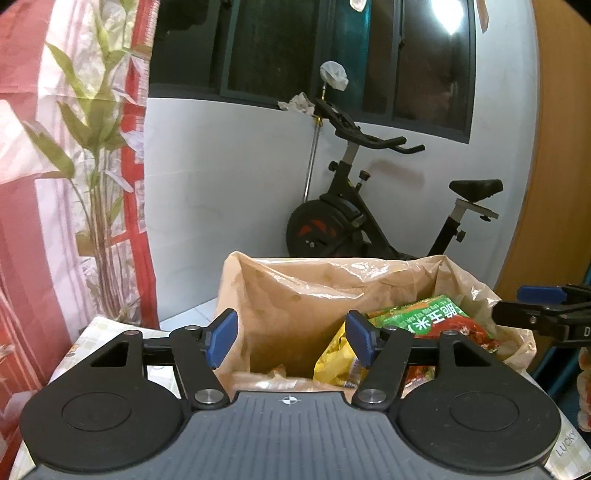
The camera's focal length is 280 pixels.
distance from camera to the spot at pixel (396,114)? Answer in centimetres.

Around 137.7 centimetres.

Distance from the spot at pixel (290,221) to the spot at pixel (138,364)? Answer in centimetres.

Roughly 149.5 centimetres in a straight line.

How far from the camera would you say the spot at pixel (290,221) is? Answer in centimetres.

Roughly 155.0 centimetres.

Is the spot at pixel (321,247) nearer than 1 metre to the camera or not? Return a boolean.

false

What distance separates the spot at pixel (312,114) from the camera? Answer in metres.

1.510 metres, roughly.

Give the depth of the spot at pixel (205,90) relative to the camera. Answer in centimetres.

The spot at pixel (205,90) sits about 108.9 centimetres away.

